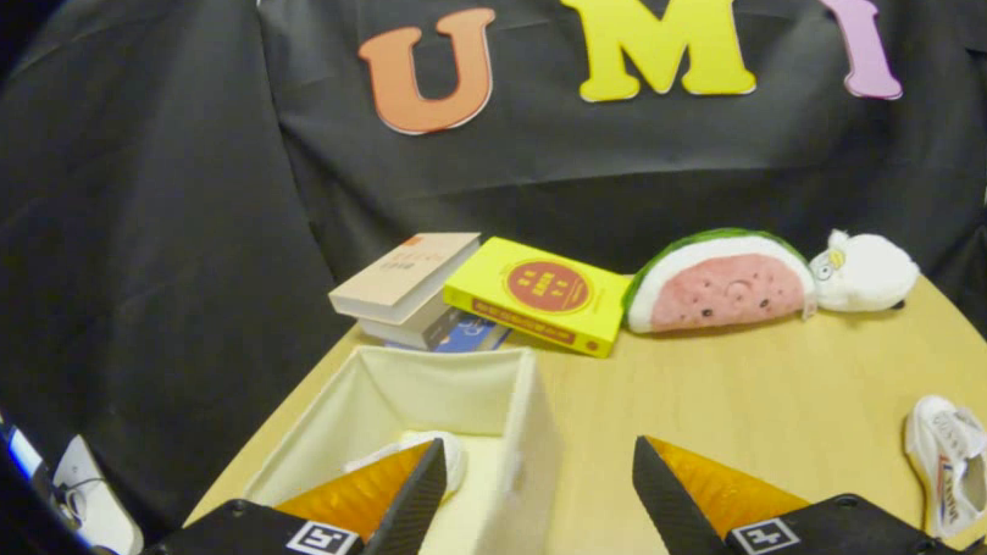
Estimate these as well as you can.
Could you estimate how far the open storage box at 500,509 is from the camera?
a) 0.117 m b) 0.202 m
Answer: b
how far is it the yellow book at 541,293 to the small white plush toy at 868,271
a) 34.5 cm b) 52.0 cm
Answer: b
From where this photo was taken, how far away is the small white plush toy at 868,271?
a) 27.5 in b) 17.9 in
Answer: b
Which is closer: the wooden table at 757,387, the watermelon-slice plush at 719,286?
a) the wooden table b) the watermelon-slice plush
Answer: a
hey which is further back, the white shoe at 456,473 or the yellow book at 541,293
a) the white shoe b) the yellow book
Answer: b
